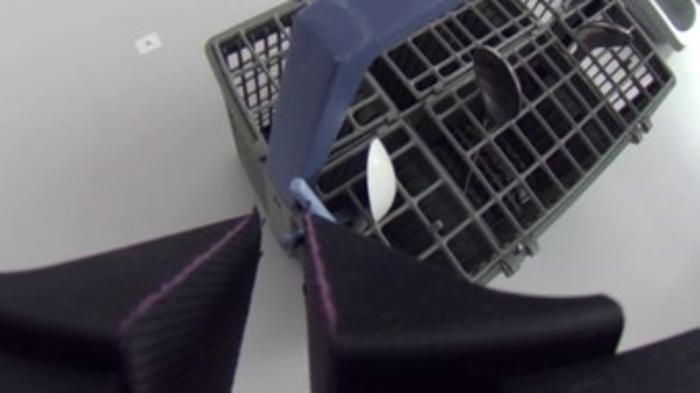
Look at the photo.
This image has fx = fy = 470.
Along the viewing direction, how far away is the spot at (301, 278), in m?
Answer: It's about 0.280 meters away.
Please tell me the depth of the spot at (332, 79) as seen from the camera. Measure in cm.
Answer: Depth: 9.5 centimeters.
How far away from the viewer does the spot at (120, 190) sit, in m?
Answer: Its depth is about 0.279 meters.
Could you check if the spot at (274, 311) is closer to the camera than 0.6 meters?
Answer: Yes.
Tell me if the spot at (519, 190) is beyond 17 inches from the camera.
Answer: No.
